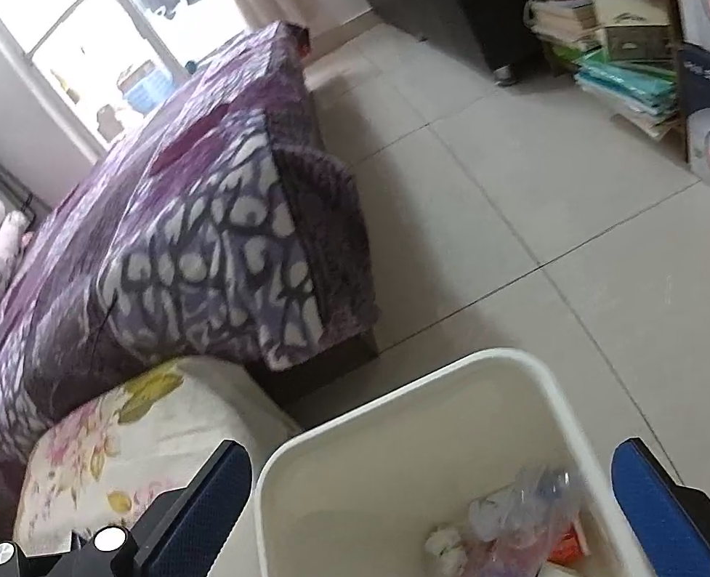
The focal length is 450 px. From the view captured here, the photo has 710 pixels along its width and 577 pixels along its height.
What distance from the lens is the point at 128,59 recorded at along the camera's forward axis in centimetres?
210.2

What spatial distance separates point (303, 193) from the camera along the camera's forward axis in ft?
1.642

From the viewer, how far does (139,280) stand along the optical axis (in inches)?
19.72

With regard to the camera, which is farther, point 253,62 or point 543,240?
point 253,62

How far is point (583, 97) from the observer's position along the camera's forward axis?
830 millimetres

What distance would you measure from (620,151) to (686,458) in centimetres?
55.7

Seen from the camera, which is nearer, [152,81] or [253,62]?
[253,62]

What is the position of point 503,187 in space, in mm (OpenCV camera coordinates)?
(263, -186, 768)

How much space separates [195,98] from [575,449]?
1.140 metres

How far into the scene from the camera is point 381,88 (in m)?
1.385

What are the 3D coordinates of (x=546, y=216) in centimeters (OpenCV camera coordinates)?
(30.6, -12.2, 67.2)

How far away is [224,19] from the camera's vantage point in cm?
210.8

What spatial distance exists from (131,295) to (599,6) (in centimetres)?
82.6

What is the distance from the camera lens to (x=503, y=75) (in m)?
0.986

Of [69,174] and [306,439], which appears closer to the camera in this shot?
[306,439]

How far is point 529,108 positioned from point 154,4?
2202 millimetres

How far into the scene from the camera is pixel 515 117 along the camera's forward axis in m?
0.897

